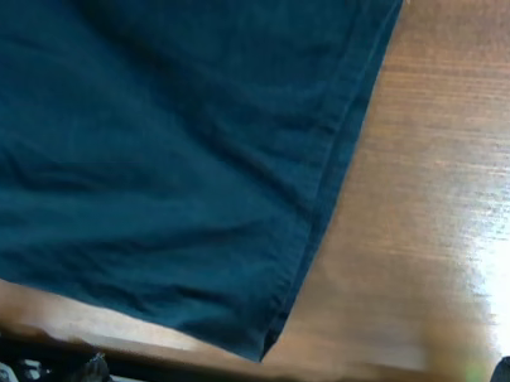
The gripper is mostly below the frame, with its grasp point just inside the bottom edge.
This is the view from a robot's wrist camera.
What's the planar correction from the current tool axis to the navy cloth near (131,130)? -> The gripper should go 104 mm left and 21 mm up.
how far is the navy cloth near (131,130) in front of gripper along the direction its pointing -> About 177 mm, forward only.
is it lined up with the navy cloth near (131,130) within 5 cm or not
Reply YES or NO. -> NO
